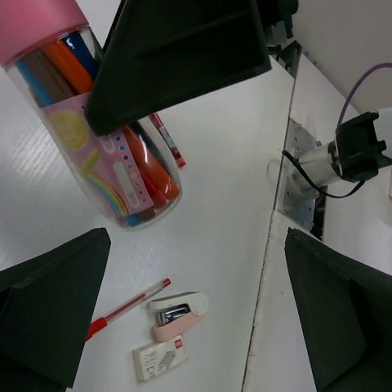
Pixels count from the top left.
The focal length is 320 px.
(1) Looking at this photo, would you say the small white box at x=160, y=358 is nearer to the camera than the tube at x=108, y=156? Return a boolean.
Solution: false
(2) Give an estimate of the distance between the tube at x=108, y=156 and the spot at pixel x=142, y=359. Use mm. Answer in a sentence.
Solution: The distance separating the tube at x=108, y=156 and the spot at pixel x=142, y=359 is roughly 249 millimetres.
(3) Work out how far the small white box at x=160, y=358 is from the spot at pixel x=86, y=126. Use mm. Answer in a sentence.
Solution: Between the small white box at x=160, y=358 and the spot at pixel x=86, y=126, the distance is 272 millimetres.
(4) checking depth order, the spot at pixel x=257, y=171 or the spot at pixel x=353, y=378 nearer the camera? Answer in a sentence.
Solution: Comparing the spot at pixel x=257, y=171 and the spot at pixel x=353, y=378, the smaller distance from the camera belongs to the spot at pixel x=353, y=378.
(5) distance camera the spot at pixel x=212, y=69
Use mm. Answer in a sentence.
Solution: The distance between the lens and the spot at pixel x=212, y=69 is 132 millimetres.
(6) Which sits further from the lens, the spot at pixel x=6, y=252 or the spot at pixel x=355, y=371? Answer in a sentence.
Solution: In terms of distance to the camera, between the spot at pixel x=355, y=371 and the spot at pixel x=6, y=252 the larger belongs to the spot at pixel x=6, y=252.
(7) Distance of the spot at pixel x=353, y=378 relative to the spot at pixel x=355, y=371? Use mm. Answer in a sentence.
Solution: The Euclidean distance from the spot at pixel x=355, y=371 to the spot at pixel x=353, y=378 measures 4 millimetres.
